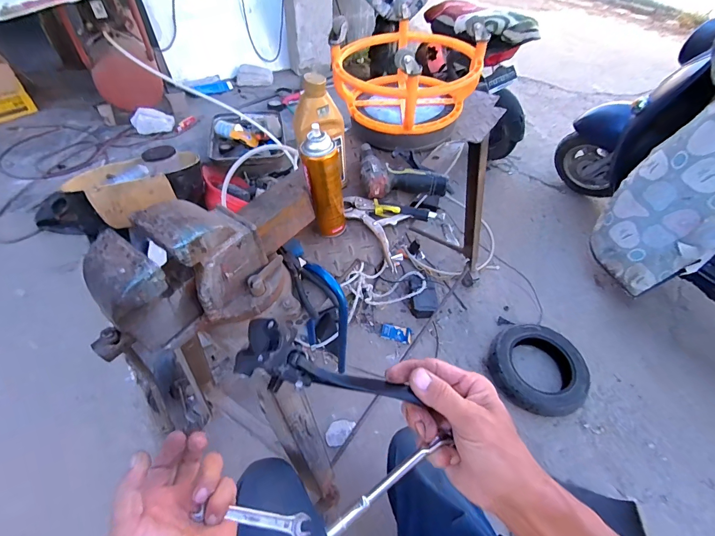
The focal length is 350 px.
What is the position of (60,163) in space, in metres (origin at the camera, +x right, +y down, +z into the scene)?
(-1.030, -0.363, 1.226)

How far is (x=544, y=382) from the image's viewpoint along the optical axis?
3.865 ft

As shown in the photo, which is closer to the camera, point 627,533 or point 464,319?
point 627,533

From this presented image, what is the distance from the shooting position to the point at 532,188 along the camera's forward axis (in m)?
1.81

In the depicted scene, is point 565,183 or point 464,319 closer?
point 464,319

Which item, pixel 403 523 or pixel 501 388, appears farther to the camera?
pixel 501 388

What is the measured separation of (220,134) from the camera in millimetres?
1321

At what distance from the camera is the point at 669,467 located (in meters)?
1.05

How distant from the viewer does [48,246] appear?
1.04 m

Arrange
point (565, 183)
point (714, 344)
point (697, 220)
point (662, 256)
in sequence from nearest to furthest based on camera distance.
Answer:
point (697, 220)
point (662, 256)
point (714, 344)
point (565, 183)

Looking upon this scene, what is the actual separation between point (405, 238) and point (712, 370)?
3.935 ft

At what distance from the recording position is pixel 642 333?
1.32 m

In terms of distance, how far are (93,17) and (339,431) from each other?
1.51 meters

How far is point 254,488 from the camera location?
2.131 ft

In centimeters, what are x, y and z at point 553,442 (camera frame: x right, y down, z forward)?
(59.9, 53.1, 107.7)

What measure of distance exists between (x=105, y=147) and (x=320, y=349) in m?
1.08

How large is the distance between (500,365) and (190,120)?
57.82 inches

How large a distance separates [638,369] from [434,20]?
168.5 cm

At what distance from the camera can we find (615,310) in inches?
53.75

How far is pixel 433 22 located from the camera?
1.66m

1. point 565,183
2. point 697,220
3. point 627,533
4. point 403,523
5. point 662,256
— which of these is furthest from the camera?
point 565,183

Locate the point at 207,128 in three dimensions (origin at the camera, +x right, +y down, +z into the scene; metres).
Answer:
(-0.579, -0.539, 1.368)

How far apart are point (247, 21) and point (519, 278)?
1687 mm
